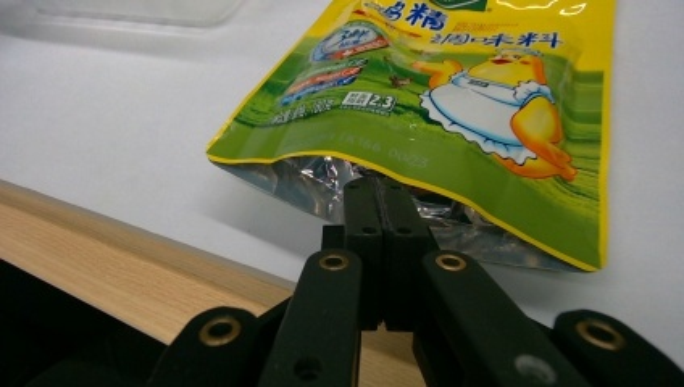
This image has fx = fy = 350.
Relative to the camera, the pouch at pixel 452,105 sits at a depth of 142 mm.
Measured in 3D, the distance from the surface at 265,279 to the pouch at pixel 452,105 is 104 mm.
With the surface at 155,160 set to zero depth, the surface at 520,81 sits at -33 mm.
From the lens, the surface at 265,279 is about 143 mm away.
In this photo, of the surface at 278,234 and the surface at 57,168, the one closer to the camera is the surface at 278,234.
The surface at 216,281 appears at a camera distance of 147 mm.
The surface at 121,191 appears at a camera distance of 177 mm.
